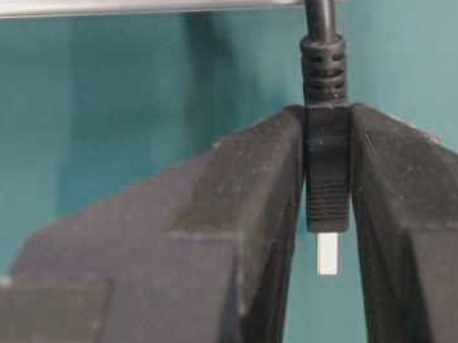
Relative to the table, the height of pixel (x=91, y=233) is 10.8 centimetres.
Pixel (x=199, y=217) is 10.5 centimetres above the table.
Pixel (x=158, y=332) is 12.2 centimetres above the table.
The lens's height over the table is 17.8 centimetres.
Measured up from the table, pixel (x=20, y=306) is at 11.9 centimetres.
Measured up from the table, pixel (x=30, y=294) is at 11.8 centimetres.
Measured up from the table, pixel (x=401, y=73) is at 0.0 centimetres.
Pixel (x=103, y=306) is 12.0 centimetres above the table.
